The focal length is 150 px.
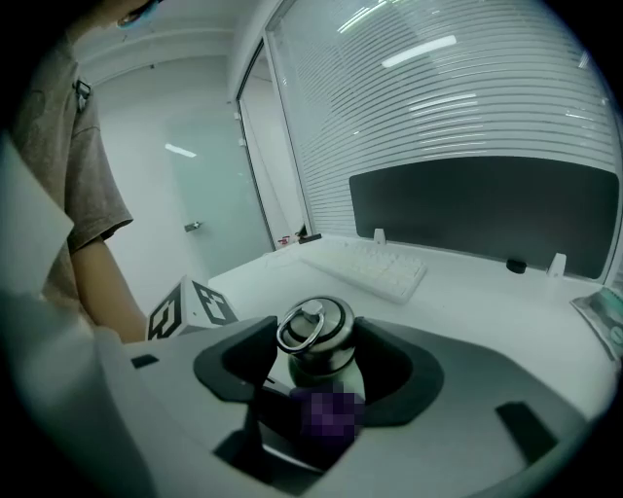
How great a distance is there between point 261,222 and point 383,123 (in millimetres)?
1503

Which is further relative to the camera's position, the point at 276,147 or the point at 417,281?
the point at 276,147

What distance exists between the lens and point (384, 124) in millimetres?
352

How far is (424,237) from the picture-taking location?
370 millimetres

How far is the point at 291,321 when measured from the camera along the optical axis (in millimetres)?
101

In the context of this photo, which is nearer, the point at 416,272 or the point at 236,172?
the point at 416,272

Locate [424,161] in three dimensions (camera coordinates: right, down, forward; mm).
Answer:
(281, -219, 289)

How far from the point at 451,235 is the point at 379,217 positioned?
23.0cm

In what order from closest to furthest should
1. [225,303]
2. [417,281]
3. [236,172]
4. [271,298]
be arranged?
[225,303] → [417,281] → [271,298] → [236,172]

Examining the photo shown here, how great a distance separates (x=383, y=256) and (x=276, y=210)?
5.811ft

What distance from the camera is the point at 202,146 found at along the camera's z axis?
43.98 inches

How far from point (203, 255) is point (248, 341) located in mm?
1671

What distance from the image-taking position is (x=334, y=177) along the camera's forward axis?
1.969 feet

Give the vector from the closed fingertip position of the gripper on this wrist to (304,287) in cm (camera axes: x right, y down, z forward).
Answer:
(-1.8, 4.6, 25.6)

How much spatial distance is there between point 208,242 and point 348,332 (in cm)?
167.3

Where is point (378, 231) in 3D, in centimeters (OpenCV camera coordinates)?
(22.6, -6.1, 49.3)

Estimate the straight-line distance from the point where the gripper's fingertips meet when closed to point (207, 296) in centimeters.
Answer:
9.7

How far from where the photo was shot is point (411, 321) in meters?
0.197

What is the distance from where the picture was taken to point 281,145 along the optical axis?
160.4cm

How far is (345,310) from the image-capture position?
0.341 feet

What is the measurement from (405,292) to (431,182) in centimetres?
28.9

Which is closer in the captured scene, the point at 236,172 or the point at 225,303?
the point at 225,303

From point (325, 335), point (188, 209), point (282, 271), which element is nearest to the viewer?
point (325, 335)

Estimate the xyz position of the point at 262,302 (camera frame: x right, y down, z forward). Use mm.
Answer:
(-129, 135, 346)

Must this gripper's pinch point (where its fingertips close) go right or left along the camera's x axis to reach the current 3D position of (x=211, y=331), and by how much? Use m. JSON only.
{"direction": "left", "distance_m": 0.052}

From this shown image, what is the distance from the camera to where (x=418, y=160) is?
328 mm

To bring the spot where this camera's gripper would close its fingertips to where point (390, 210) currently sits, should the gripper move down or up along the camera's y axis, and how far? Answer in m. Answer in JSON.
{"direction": "up", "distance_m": 0.172}
